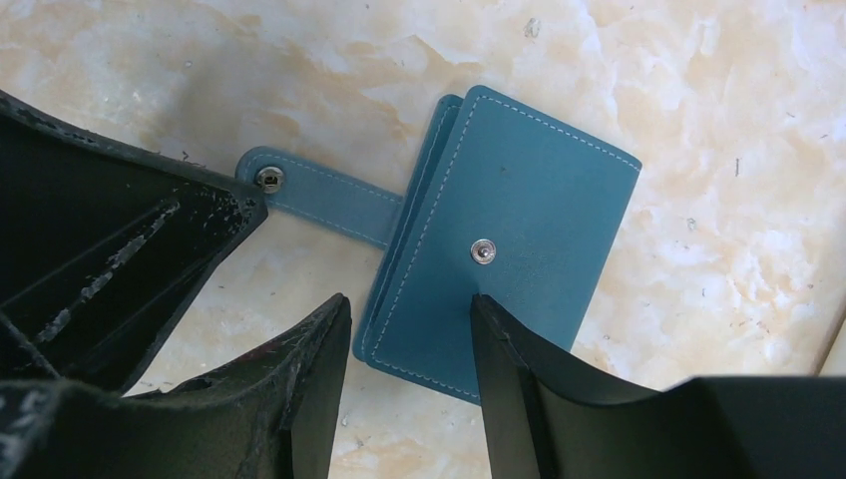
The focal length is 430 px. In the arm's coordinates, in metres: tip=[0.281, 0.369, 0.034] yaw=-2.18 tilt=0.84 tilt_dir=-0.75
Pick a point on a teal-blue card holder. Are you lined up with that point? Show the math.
Teal-blue card holder: at (519, 221)
Spot straight below the gripper: (411, 301)
Gap right in the picture ≈ 0.037 m
Gap up in the picture ≈ 0.028 m
Picture right, in the arm's axes = (cos(yaw), sin(yaw)) = (cos(-2.18), sin(-2.18)) = (-0.572, -0.820)
Picture up, in the arm's axes = (-sin(yaw), cos(yaw)) = (0.820, -0.572)
Move = gap right * picture right + gap up * picture up = 0.037 * (-0.572, -0.820) + 0.028 * (0.820, -0.572) = (0.002, -0.046) m
New position = tip + move = (0.281, 0.369) + (0.002, -0.046) = (0.283, 0.323) m
Distance to move = sqrt(0.002^2 + (-0.046)^2) = 0.046 m
Lined up (within 0.02 m)? 0.046 >= 0.02, so no
